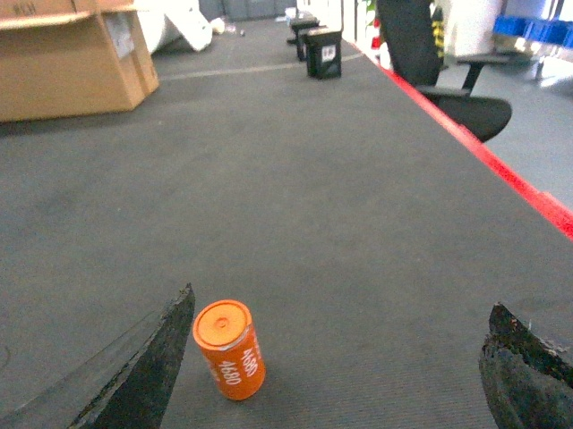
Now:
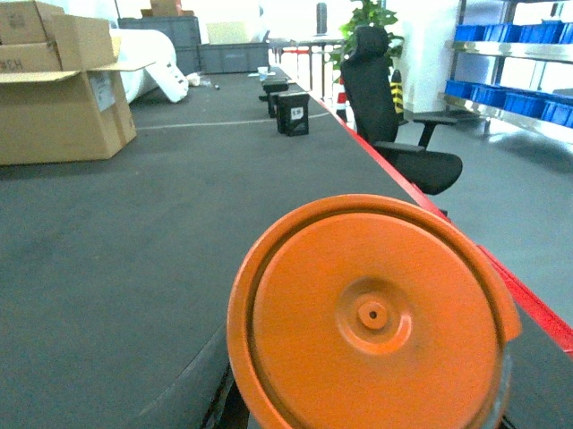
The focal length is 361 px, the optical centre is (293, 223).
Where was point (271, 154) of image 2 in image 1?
[301, 99]
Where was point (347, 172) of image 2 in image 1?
[385, 115]
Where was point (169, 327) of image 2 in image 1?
[193, 281]
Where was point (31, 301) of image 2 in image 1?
[54, 253]
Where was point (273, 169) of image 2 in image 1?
[303, 115]
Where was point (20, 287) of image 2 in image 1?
[43, 239]
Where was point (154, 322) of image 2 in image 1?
[177, 275]
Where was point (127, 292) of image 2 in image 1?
[149, 244]
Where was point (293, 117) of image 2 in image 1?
[324, 58]
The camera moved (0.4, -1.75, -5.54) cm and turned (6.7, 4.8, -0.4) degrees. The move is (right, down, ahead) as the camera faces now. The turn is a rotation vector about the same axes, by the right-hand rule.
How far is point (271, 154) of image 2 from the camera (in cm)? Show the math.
In image 1: (301, 99)
Lens distortion: small
Corrected for the turn = (301, 99) rotated by (-6.7, -4.8, 0.4) degrees = (272, 144)
Disparity in y = 144 − 154 = -10 px
Pixels from centre = 144 − 223 = -79 px
Depth = (focal length × move down − pixels from centre × move ahead) / disparity = (361 × (-1.75) − (-79) × (-5.54)) / (-10) = (-631.75 − 437.66) / (-10) = -1069.41 / (-10) = 106.9 cm
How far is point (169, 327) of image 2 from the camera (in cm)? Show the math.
In image 1: (193, 281)
Lens distortion: small
Corrected for the turn = (193, 281) rotated by (-6.7, -4.8, 0.4) degrees = (156, 327)
Disparity in x = 156 − 169 = -13 px
Pixels from centre = 156 − 293 = -137 px
Depth = (focal length × move right − pixels from centre × move ahead) / disparity = (361 × 0.4 − (-137) × (-5.54)) / (-13) = (144.4 − 758.98) / (-13) = -614.58 / (-13) = 47.3 cm
